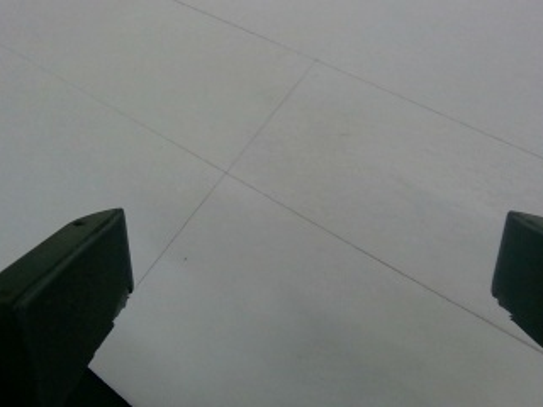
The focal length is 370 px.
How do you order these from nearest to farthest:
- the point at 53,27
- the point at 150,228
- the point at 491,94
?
the point at 150,228, the point at 491,94, the point at 53,27

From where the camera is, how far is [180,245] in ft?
0.598

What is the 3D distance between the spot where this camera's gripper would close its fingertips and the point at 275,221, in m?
0.072

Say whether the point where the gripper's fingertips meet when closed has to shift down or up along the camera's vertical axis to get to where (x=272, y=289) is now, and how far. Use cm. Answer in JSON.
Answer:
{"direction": "down", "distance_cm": 3.3}

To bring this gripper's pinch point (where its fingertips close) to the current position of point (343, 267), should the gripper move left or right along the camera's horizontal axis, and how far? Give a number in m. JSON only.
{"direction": "right", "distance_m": 0.024}

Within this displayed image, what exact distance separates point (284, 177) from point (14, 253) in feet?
0.465

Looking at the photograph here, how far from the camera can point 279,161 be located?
19.8 centimetres

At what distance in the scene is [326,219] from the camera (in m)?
0.183

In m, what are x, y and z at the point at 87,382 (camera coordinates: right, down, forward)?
(-0.079, 0.077, 0.158)

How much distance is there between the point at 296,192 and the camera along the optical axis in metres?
0.190

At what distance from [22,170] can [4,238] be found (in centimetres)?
4.0

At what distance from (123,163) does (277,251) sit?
99 mm

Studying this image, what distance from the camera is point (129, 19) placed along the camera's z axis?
0.251 m

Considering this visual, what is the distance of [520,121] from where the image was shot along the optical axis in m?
0.199

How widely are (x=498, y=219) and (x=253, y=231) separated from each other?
0.392 feet

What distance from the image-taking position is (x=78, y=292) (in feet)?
0.224

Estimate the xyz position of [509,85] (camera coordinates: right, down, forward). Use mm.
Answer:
(137, -68, 209)

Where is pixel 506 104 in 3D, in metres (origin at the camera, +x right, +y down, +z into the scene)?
(0.132, -0.056, 0.204)

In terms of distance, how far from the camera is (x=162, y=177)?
0.198 metres

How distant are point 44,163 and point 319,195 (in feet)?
0.504

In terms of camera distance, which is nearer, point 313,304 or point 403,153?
point 313,304

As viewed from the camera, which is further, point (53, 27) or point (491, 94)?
point (53, 27)

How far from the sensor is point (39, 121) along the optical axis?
0.219m

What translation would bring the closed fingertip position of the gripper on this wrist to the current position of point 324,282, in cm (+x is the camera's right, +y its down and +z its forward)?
(1.5, 3.0, 5.8)

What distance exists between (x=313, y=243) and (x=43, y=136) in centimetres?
16.7

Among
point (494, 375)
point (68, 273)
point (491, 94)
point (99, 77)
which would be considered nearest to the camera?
point (68, 273)

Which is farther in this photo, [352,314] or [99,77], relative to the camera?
[99,77]
